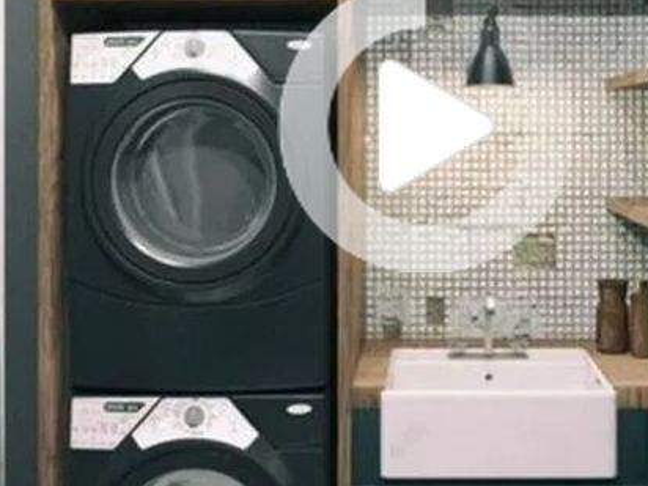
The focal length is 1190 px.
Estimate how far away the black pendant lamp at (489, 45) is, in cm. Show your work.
Edge pixels: (491, 7), (491, 87)
Actual span ≈ 19.9 cm
Apparent span = 87 − 7 = 80 px
Distance = focal length × actual span ÷ apparent span = 1190 × 19.9 ÷ 80 = 296.0 cm
